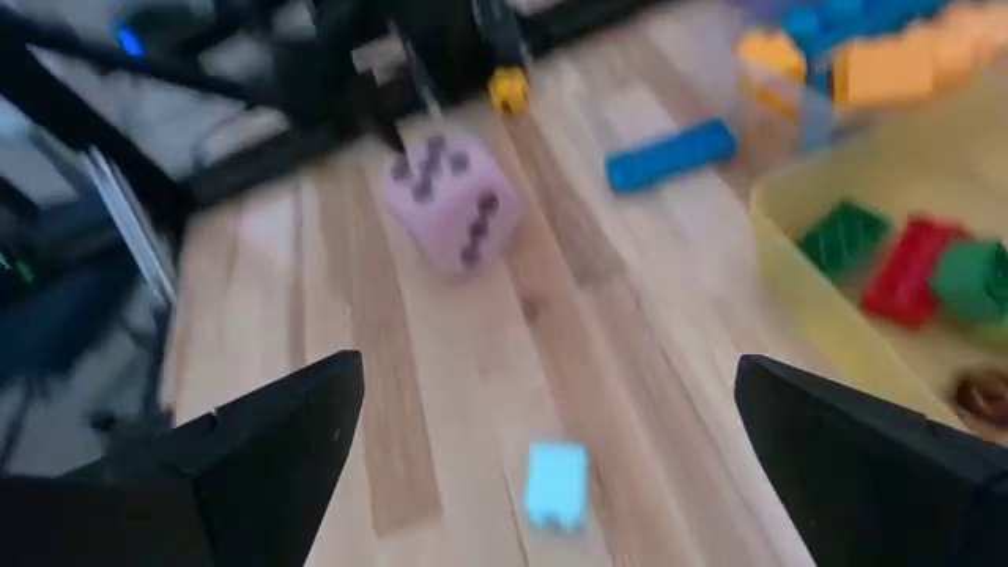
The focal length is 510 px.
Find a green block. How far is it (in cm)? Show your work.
Location: (844, 237)
Endpoints: (825, 216), (866, 257)
Apparent size = √((866 − 825)² + (257 − 216)²) = 58 px
True size ≈ 3.4 cm
Distance = focal length × true size / apparent size = 510 × 3.4 / 58 = 29.9 cm
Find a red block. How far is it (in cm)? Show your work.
Location: (898, 300)
Endpoints: (891, 321), (935, 221)
Apparent size = √((935 − 891)² + (321 − 221)²) = 109 px
True size ≈ 6.5 cm
Distance = focal length × true size / apparent size = 510 × 6.5 / 109 = 30.4 cm
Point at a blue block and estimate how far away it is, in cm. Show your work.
Location: (701, 147)
Endpoints: (608, 178), (731, 135)
Apparent size = √((731 − 608)² + (178 − 135)²) = 130 px
True size ≈ 9.8 cm
Distance = focal length × true size / apparent size = 510 × 9.8 / 130 = 38.4 cm
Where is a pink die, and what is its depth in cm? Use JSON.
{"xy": [449, 194], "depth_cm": 35.1}
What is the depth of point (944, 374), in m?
0.272
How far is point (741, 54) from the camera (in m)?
0.355
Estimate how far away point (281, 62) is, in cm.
28.1
